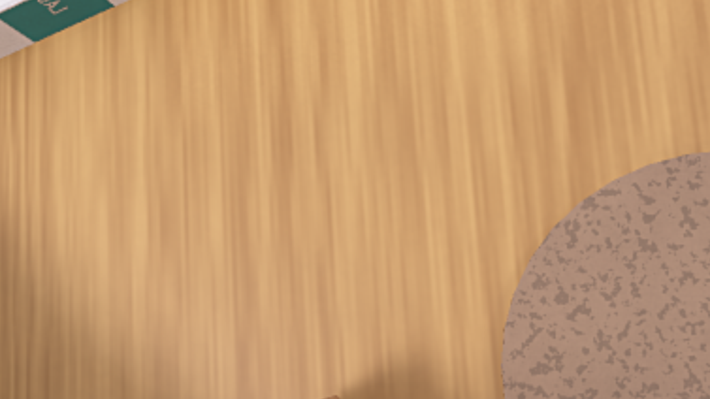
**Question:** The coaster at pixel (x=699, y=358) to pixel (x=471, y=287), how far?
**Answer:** 4.7 centimetres

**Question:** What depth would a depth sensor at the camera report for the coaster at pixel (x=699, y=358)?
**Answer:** 17.6 centimetres

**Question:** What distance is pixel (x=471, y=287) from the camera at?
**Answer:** 18.9 centimetres

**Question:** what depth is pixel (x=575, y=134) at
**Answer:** 19.1 centimetres

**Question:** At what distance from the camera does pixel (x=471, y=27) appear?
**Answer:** 19.9 centimetres

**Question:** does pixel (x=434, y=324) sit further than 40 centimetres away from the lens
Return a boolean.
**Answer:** False

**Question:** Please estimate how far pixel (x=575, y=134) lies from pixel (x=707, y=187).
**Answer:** 2.9 centimetres

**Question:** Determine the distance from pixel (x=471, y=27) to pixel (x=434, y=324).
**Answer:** 7.0 centimetres

